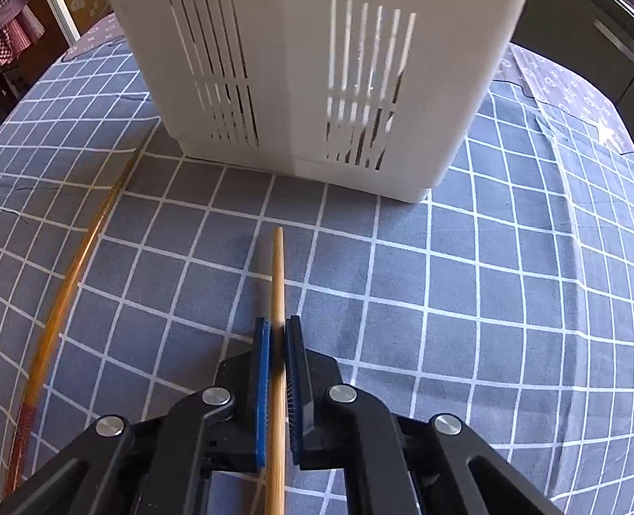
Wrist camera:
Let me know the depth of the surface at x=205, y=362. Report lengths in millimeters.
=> 128 mm or so.
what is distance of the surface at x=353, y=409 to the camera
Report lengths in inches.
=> The surface at x=353, y=409 sits about 3.0 in away.
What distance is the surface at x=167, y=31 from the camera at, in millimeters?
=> 92 mm or so.
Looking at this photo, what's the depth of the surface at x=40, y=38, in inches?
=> About 26.7 in.
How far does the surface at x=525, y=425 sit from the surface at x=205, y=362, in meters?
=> Around 0.146 m, point to point.
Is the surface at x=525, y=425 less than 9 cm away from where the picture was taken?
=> no
